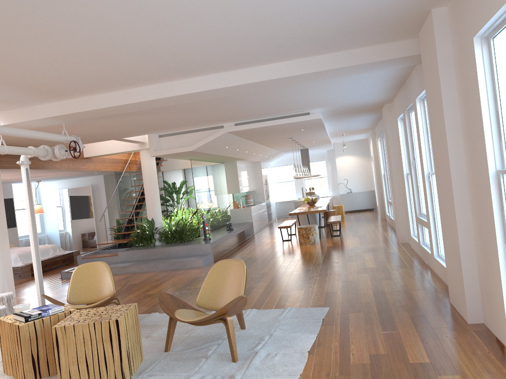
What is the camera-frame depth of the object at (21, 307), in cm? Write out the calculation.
Edges: (13, 308), (30, 304)
Physical span across the view: about 16.5 cm
Apparent span = sqrt((30 - 13)^2 + (308 - 304)^2) = 17 px
Focal length: about 440 px
Distance from the camera = focal length * physical span / apparent span = 440 * 16.5 / 17 = 427.1 cm
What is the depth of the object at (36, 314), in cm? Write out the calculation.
Edges: (14, 319), (63, 306)
Physical span across the view: about 44.7 cm
Apparent span = sqrt((63 - 14)^2 + (319 - 306)^2) = 51 px
Distance from the camera = focal length * physical span / apparent span = 440 * 44.7 / 51 = 385.6 cm
